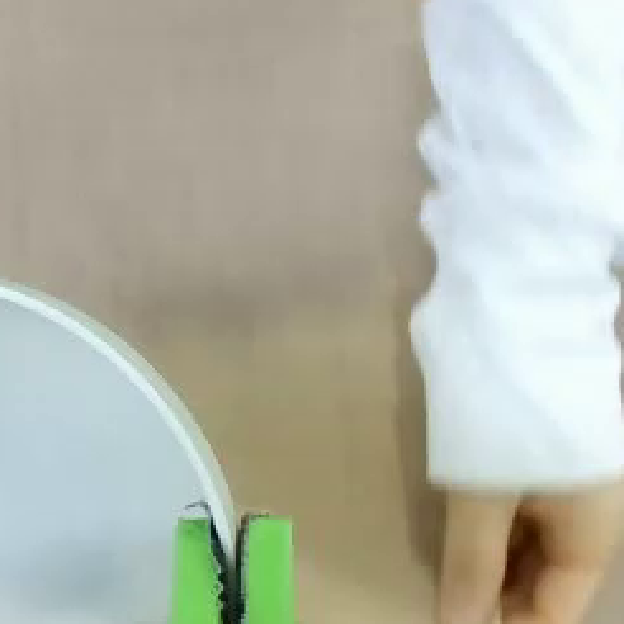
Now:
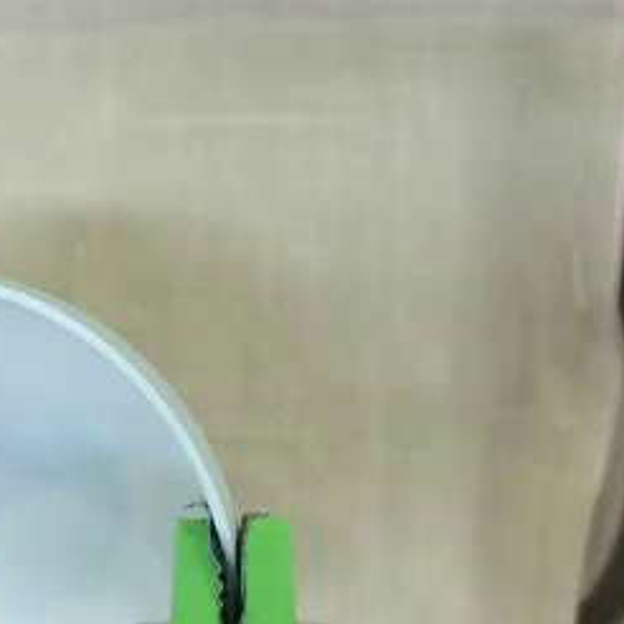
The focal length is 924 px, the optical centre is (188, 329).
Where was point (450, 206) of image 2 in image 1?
[413, 151]
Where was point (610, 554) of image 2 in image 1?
hidden
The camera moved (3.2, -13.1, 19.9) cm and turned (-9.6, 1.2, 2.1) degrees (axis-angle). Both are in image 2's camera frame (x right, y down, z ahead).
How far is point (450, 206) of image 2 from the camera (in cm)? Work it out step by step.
Same point in image 1: (413, 151)
Lens distortion: too large to triangulate
Estimated depth ≈ 21.3 cm
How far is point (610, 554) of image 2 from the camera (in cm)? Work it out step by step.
Same point in image 1: hidden, so can't triangulate
Estimated depth ≈ 22.2 cm
